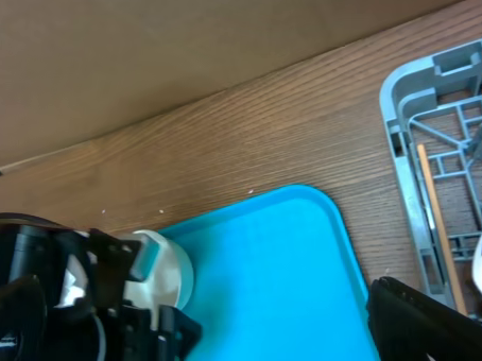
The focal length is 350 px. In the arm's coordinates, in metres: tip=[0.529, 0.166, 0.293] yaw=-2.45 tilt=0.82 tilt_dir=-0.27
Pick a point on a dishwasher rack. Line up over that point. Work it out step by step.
Dishwasher rack: pixel (422, 96)
Where the gripper would land: (362, 258)
Offset right in the image ≈ 0.067 m
Offset up in the image ≈ 0.136 m
Image right, in the arm's axes = (cos(yaw), sin(yaw)) = (cos(-2.45), sin(-2.45)) = (-0.770, -0.638)
Image up, in the arm's axes = (-sin(yaw), cos(yaw)) = (0.638, -0.770)
Move = offset right × image right + offset up × image up = 0.067 × (-0.770, -0.638) + 0.136 × (0.638, -0.770) = (0.035, -0.147) m
Target = tip + move = (0.529, 0.166) + (0.035, -0.147) = (0.564, 0.019) m
Length of the move = √(0.035² + (-0.147)²) = 0.151 m
Lined up before the move (within 0.02 m)? 0.151 ≥ 0.02, so no
